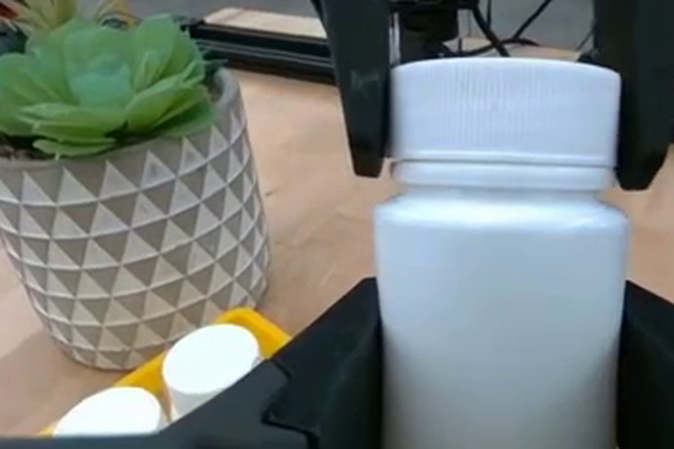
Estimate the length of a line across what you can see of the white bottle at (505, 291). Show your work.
Real size ≈ 3.4 cm
Edge pixels: (381, 291), (623, 291)
Apparent size = 623 - 381 = 242 px
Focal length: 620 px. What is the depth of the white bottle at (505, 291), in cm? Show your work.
Distance = focal length × real size / apparent size = 620 × 3.4 / 242 = 8.7 cm
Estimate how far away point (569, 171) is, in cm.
8.3
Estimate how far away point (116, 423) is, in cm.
21.0
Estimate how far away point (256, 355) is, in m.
0.23
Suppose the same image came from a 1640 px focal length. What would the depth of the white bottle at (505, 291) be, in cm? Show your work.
Distance = focal length × real size / apparent size = 1640 × 3.4 / 242 = 23.0 cm
